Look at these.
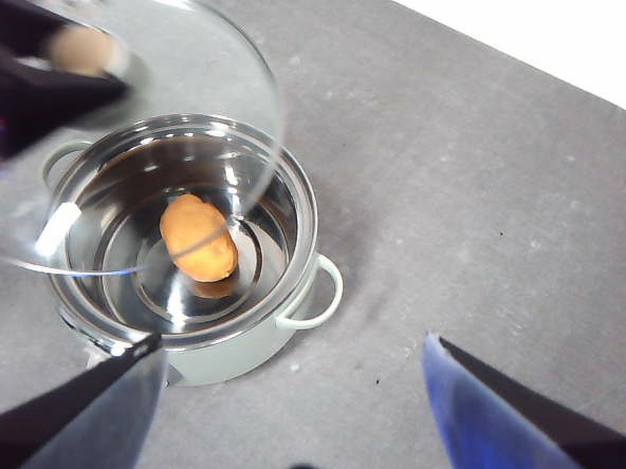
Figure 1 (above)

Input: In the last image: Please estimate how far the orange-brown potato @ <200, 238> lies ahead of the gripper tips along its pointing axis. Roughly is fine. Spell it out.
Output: thirty centimetres
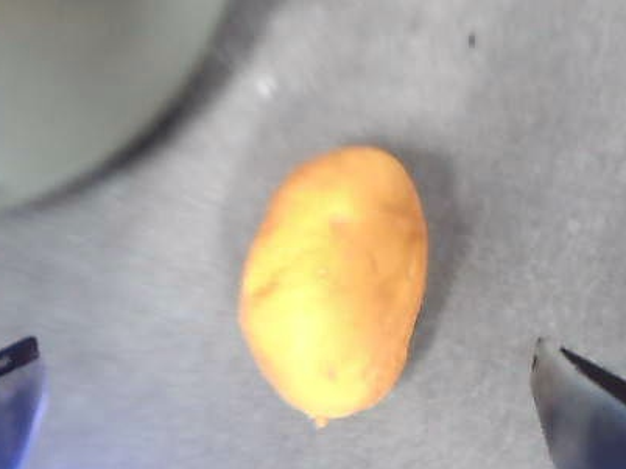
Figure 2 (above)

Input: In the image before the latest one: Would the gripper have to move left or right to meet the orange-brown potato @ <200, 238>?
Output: left
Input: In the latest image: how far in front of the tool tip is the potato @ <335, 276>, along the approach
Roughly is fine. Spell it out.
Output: nine centimetres
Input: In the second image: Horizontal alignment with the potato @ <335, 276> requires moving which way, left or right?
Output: right
